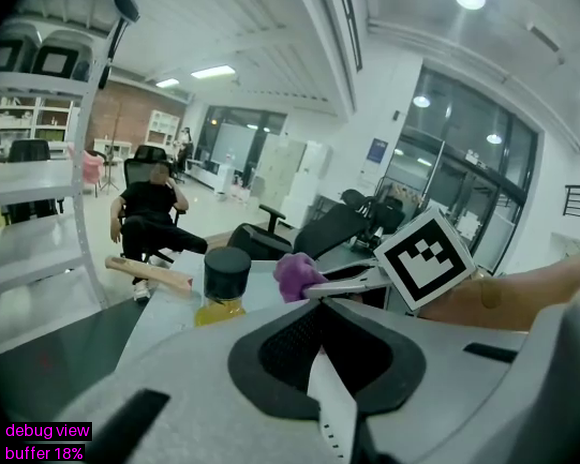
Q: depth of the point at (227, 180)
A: 4.0m.
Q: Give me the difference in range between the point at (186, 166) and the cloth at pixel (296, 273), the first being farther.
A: 4.2m, approximately.
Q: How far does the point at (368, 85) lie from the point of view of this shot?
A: 2.3m from the camera.
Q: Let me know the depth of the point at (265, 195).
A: The camera is 3.3m from the point at (265, 195).
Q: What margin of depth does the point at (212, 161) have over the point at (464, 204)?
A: My estimate is 2.4m.
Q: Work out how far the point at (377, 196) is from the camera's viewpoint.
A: It's roughly 2.7m from the lens.
